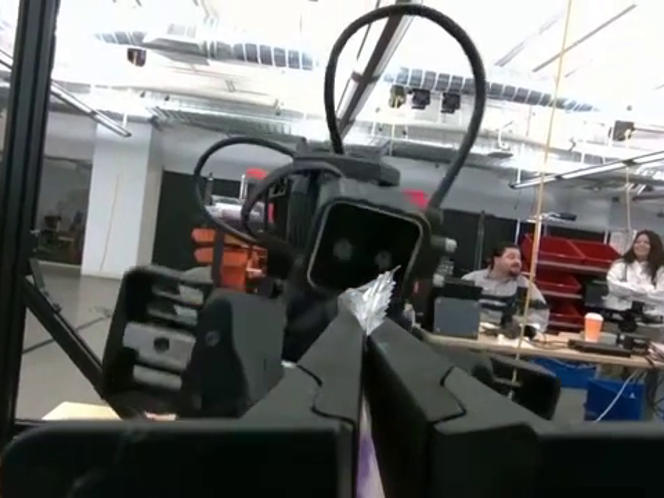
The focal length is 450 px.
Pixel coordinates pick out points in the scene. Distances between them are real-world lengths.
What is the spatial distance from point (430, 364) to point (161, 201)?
501.8cm

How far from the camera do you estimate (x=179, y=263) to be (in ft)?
15.22

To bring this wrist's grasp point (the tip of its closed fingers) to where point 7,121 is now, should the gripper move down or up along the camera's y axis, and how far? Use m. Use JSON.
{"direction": "up", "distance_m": 0.182}

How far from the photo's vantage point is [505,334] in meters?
2.41

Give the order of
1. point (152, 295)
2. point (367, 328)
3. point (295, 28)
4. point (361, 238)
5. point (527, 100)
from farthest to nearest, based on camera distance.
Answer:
point (527, 100), point (295, 28), point (361, 238), point (152, 295), point (367, 328)

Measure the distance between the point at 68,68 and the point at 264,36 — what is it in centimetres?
200.6

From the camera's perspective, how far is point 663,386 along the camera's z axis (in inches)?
100.89

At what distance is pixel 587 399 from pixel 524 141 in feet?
8.66

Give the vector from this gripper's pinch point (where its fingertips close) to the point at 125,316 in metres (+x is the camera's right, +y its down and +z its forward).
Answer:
(-0.087, 0.007, 0.060)

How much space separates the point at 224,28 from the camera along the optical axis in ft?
11.76

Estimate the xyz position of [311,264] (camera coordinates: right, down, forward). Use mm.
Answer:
(-9, 7, 202)

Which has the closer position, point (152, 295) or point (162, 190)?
point (152, 295)

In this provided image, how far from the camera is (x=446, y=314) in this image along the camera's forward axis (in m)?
2.24

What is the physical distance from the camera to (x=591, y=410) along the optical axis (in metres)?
3.03

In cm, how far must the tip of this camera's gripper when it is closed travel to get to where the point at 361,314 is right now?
0.9

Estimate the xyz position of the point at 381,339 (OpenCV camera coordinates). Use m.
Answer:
(0.009, 0.018, 0.088)

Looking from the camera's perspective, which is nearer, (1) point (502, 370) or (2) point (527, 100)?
(1) point (502, 370)

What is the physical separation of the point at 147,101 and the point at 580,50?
412.5 cm

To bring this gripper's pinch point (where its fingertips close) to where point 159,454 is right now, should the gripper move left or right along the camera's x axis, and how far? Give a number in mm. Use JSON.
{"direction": "left", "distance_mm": 20}

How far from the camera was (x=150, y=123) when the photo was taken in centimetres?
475.3

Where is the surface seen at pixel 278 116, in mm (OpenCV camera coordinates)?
(-582, -1432, 4821)

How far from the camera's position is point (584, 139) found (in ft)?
15.06

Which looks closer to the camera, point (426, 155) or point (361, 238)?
point (361, 238)

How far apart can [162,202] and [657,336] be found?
4.38 meters

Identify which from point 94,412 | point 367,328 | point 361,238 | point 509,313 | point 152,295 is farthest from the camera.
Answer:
point 509,313

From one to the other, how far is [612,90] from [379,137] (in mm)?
2112

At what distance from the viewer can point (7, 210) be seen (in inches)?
21.48
